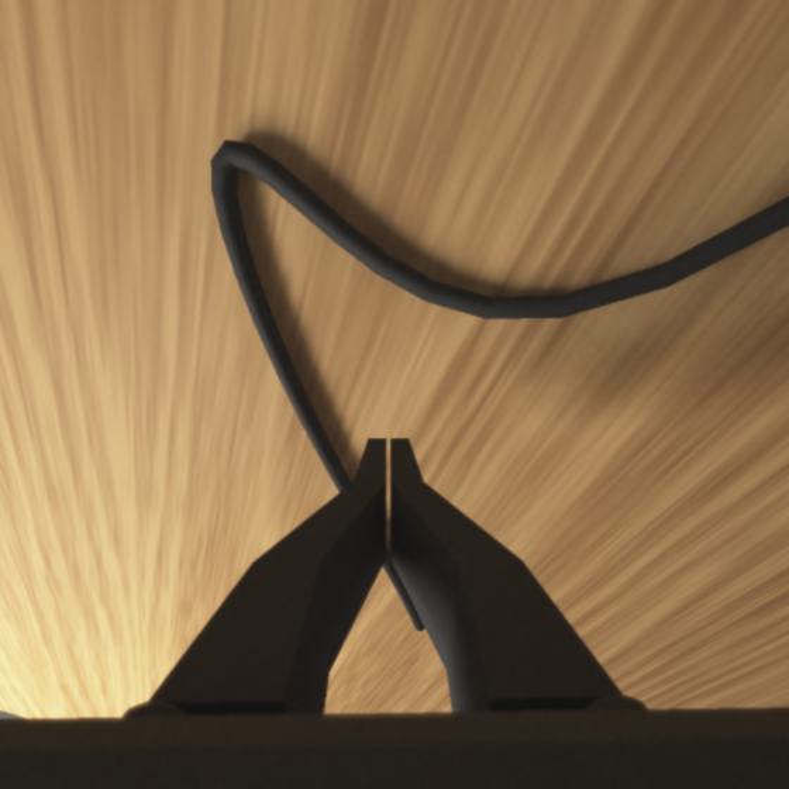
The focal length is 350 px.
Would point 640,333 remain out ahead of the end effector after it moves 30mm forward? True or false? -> false
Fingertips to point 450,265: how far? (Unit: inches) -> The fingertips are 2.3in from point 450,265.
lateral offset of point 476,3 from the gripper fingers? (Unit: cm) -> 1.9cm right, more or less.
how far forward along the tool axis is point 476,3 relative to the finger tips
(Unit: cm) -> Point 476,3 is 1.1cm ahead.
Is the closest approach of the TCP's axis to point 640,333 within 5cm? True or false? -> false
